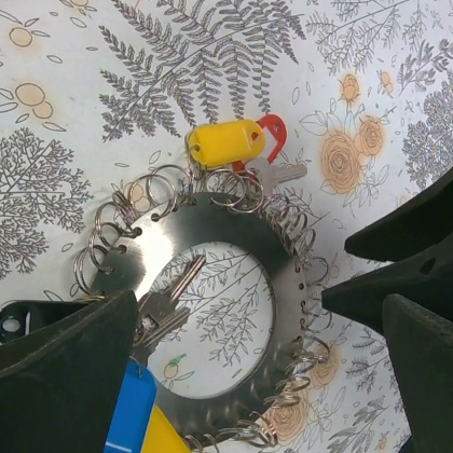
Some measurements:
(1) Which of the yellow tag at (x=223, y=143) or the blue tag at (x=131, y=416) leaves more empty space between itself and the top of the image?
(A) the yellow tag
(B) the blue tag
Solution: (B) the blue tag
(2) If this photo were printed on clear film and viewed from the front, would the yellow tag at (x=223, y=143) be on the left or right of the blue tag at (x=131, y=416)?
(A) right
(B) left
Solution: (A) right
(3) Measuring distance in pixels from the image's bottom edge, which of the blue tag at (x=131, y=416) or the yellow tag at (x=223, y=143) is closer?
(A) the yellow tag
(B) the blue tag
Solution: (B) the blue tag
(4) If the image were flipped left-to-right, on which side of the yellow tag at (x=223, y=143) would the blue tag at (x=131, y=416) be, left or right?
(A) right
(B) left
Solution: (A) right
